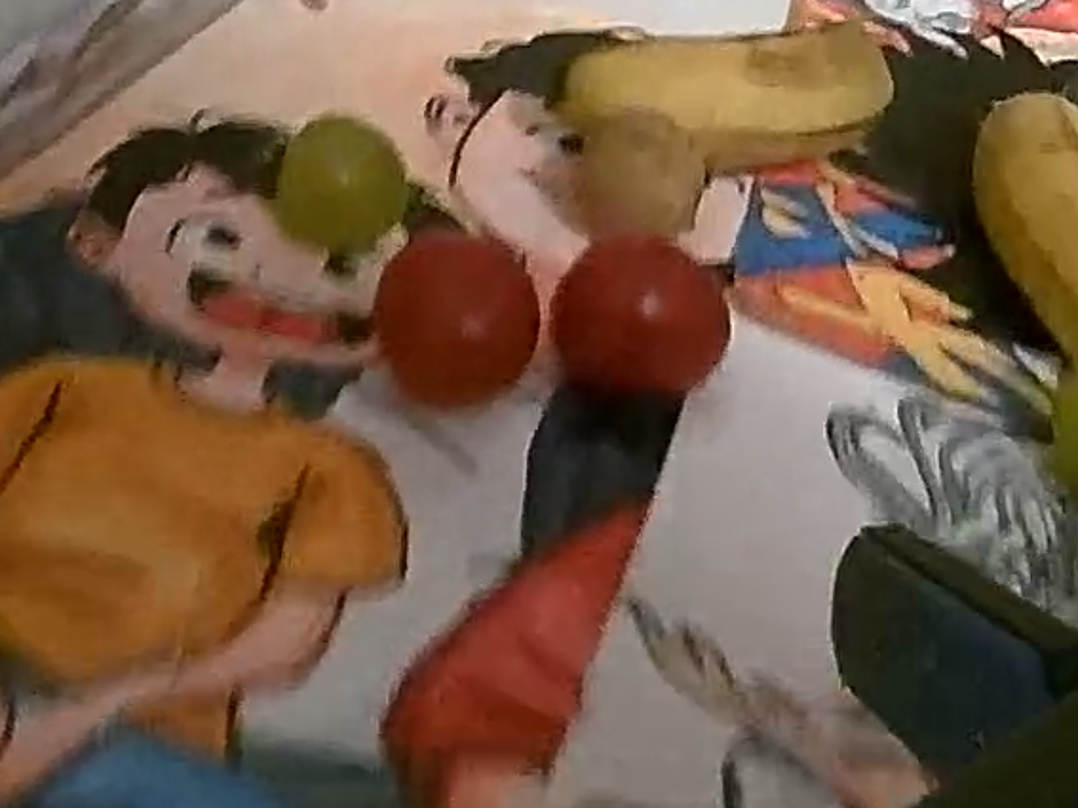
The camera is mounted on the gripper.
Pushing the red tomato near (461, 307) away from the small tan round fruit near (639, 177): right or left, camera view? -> left
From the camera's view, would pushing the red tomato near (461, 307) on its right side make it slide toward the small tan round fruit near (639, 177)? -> no
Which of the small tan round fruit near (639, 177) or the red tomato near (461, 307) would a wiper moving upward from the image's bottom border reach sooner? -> the red tomato
